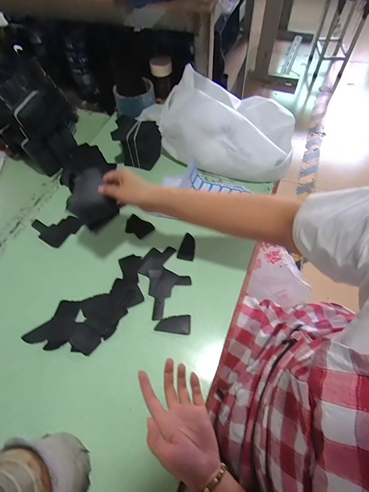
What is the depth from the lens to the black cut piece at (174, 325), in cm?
49.2
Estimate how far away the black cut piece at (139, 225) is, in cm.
59.9
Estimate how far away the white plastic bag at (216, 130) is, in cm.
66.1
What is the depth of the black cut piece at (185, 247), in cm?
57.4
